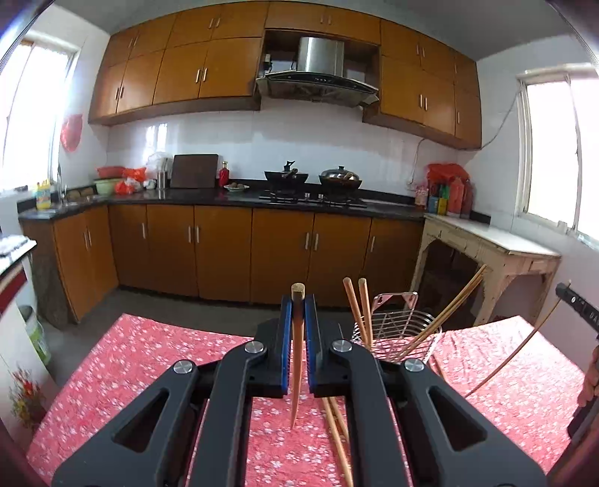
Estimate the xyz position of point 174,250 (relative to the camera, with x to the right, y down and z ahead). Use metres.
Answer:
(-0.840, 0.047, 1.405)

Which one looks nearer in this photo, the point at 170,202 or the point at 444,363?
the point at 444,363

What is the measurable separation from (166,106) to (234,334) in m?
1.749

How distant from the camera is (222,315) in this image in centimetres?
146.0

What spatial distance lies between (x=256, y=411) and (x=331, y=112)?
6.672 feet

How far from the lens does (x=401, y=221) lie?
145.7 cm

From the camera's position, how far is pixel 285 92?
152.7 centimetres

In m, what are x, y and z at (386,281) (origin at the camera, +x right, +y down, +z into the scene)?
(0.644, 0.282, 1.598)

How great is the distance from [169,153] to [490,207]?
290.1 cm

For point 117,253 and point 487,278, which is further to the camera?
point 117,253

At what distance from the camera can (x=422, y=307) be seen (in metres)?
1.406

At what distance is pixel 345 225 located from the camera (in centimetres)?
144.0

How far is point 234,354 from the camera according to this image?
0.073 metres

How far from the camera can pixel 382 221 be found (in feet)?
4.753

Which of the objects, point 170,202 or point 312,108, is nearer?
point 170,202

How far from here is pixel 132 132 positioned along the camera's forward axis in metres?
1.632

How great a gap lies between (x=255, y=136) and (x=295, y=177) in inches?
24.89

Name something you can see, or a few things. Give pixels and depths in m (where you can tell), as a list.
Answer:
- red floral tablecloth [142, 367]: 0.298 m
- wooden chopstick [298, 360]
- black counter [262, 199]: 1.449 m
- wire utensil basket [397, 330]
